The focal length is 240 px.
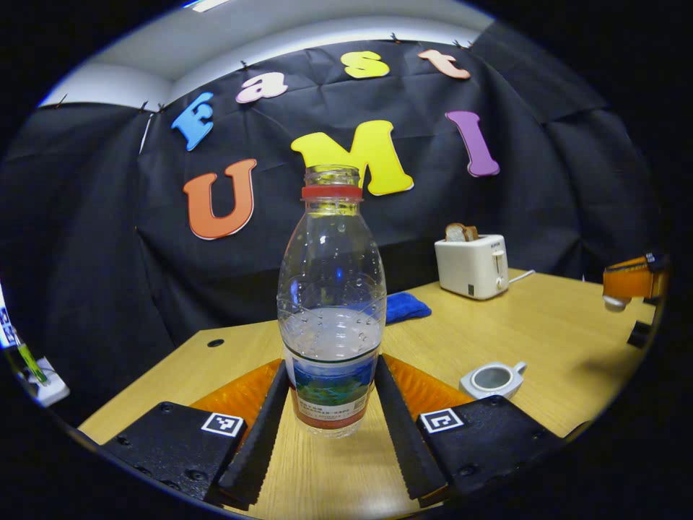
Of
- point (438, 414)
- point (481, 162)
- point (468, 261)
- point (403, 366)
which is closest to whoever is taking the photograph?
point (438, 414)

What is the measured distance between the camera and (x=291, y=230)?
0.66 metres

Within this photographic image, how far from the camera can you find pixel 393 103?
648mm

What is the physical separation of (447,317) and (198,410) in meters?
0.50

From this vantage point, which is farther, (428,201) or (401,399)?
(428,201)

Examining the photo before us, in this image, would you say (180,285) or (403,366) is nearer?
(403,366)

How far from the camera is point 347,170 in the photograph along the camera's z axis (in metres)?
0.10

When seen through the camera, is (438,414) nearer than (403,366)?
Yes

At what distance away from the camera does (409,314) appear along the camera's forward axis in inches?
20.03

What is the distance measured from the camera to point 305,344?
0.10 metres

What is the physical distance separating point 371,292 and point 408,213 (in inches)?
24.63

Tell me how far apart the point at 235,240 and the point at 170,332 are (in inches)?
19.93

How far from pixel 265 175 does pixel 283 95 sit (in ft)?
1.35

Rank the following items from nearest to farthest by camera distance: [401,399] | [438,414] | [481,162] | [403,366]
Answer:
[438,414] < [401,399] < [403,366] < [481,162]

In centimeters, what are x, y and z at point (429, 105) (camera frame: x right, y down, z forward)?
(31.8, -65.5, 63.3)

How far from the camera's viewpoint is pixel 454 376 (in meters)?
0.26

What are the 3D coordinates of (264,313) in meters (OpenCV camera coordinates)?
(-0.267, 0.198, 0.703)

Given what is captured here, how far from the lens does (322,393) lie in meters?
0.11

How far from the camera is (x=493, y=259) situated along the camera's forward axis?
47.0 centimetres

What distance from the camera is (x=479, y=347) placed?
1.020 feet

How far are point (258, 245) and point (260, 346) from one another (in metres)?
0.34

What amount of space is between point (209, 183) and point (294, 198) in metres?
0.33

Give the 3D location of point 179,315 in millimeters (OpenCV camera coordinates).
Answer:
(-639, 239, 692)
